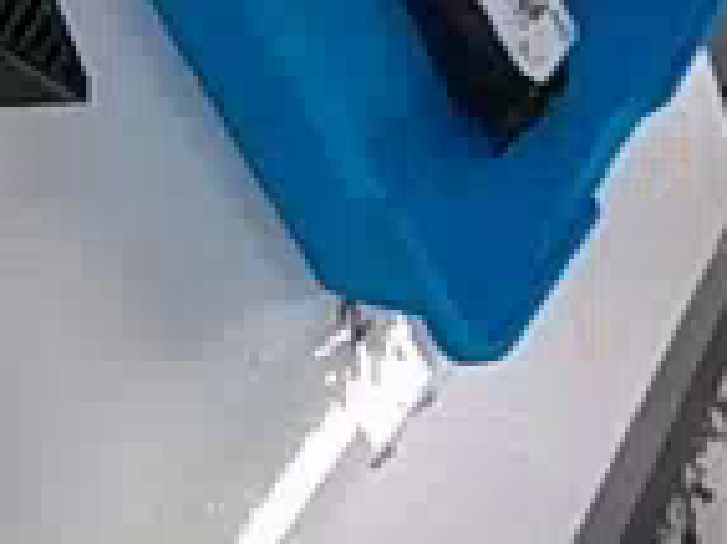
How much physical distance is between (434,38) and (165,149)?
0.502 ft

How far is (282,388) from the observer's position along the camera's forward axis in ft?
1.38

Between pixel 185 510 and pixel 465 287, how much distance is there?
0.13 m

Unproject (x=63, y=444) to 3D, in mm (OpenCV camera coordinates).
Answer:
(-92, 54, 349)

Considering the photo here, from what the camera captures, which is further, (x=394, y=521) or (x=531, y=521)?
(x=531, y=521)

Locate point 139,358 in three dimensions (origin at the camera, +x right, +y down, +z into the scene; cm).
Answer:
(-7.3, 2.9, 37.3)

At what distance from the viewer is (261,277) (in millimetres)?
420

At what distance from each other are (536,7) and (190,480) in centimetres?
25.9

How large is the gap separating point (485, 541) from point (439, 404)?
0.242 ft

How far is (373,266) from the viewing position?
395 millimetres

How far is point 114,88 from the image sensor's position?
37.9 centimetres

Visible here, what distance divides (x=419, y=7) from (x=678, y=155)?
29.1 cm

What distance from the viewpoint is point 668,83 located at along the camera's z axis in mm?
528

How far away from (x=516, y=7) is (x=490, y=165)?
0.222 feet

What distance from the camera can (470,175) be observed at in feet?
1.60

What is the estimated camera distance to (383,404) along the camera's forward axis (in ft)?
1.52

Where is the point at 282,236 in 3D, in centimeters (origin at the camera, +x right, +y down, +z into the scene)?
(-3.0, -1.2, 43.0)

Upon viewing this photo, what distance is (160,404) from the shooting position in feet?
1.24

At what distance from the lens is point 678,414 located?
2.39 metres
